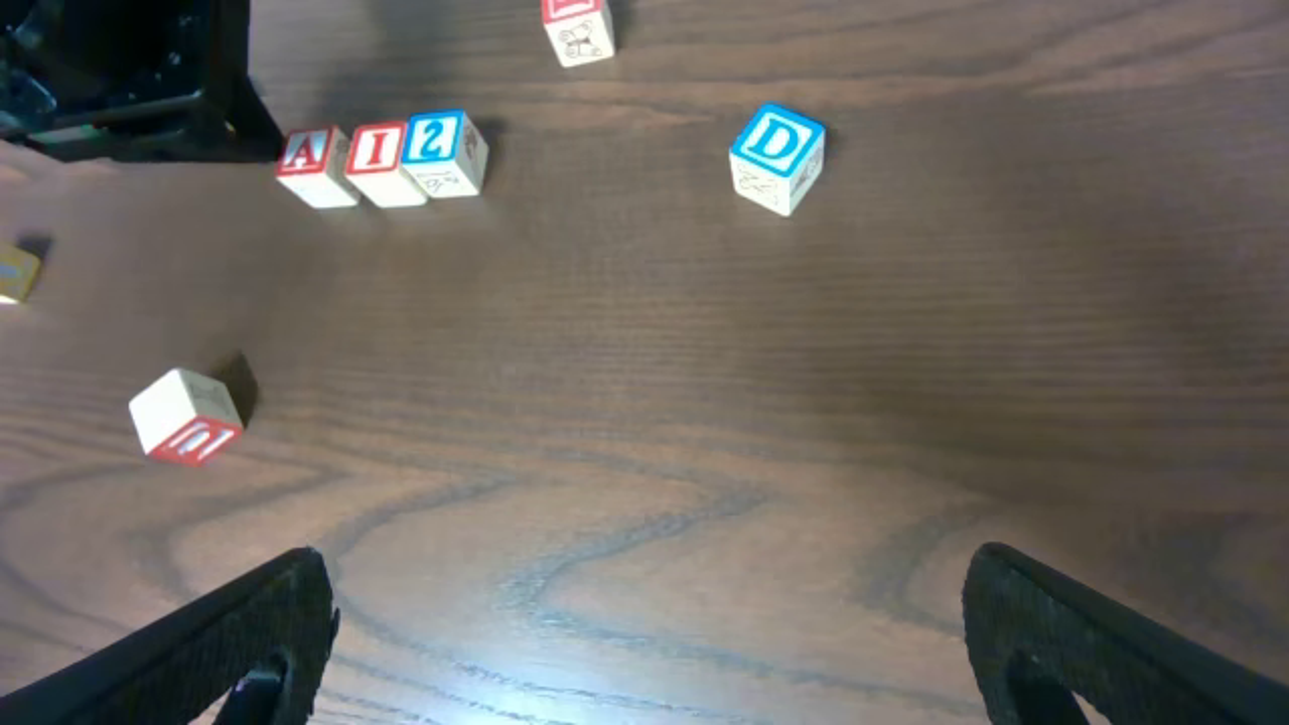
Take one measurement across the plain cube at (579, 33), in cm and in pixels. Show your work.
Actual span ~ 3.3 cm
Endpoints: (548, 33), (613, 33)
Span in the image = 613 - 548 = 65 px
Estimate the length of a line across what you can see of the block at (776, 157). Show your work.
Actual span ~ 4.0 cm
Endpoints: (755, 201), (798, 115)
Span in the image = sqrt((798 - 755)**2 + (201 - 115)**2) = 96 px
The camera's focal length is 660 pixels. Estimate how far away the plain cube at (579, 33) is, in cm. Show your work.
Depth = focal length * actual span / span in the image = 660 * 3.3 / 65 = 33.5 cm
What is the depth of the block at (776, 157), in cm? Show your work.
Depth = focal length * actual span / span in the image = 660 * 4.0 / 96 = 27.5 cm
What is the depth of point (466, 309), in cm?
31.5
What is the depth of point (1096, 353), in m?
0.248
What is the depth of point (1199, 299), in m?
0.246
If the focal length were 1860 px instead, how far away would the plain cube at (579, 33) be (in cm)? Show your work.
Depth = focal length * actual span / span in the image = 1860 * 3.3 / 65 = 94.4 cm
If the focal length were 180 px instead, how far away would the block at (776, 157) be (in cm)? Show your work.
Depth = focal length * actual span / span in the image = 180 * 4.0 / 96 = 7.5 cm
